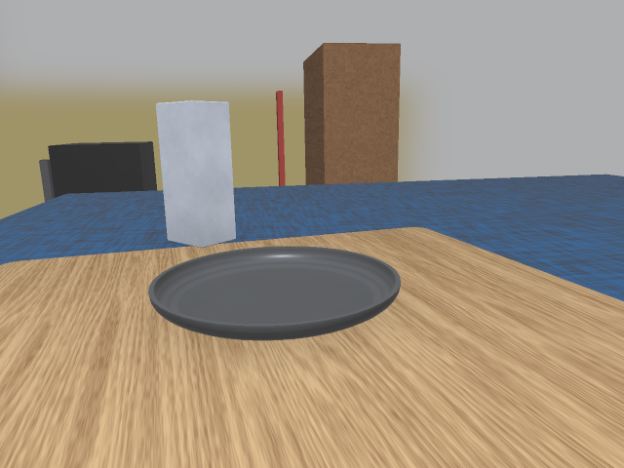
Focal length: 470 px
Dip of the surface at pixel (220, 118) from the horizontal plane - 90°
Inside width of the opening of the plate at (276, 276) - 6.3 inches
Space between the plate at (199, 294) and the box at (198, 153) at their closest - 3.4 inches
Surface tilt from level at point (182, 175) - 90°
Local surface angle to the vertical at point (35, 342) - 90°
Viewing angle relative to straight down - 77°
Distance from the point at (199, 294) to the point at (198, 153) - 6.7 inches
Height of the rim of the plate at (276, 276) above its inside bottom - 0.6 inches
